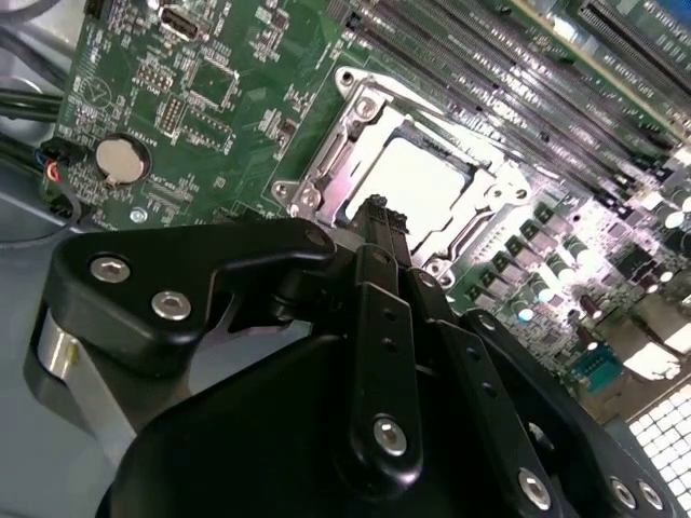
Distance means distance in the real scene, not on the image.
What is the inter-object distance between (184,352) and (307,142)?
0.132 m

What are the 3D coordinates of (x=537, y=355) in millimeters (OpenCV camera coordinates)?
(111, 57, 245)

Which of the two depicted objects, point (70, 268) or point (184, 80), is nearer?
point (70, 268)

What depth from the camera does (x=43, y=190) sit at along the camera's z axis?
0.194 meters

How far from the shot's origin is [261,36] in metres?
0.164

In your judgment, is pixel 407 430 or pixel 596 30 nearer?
pixel 407 430

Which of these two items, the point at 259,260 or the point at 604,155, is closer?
the point at 259,260

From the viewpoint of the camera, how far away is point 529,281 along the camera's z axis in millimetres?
220

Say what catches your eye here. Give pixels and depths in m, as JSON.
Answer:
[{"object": "cpu", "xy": [405, 179], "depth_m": 0.184}]

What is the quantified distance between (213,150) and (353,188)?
0.063 m

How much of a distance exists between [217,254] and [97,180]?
0.139 metres

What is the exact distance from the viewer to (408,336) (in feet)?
0.288

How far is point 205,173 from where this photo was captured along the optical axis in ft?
0.628

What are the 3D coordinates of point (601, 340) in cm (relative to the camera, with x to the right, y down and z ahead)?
(14.2, 4.6, 23.3)

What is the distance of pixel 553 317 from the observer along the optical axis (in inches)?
9.11

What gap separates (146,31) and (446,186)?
135mm

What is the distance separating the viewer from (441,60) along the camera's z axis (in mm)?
165

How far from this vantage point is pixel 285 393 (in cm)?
7.1
